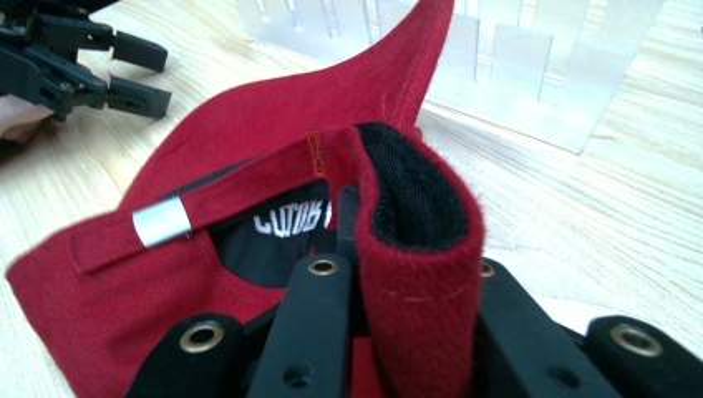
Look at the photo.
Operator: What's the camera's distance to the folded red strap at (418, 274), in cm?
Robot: 5.4 cm, roughly.
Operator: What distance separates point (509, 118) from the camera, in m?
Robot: Around 0.226 m.
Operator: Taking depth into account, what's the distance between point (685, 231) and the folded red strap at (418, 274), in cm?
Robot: 20.2 cm
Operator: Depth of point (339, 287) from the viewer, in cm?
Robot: Around 7.3 cm.
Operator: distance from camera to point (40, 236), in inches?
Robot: Somewhere near 9.3 in.
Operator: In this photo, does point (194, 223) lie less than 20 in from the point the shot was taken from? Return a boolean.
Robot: true
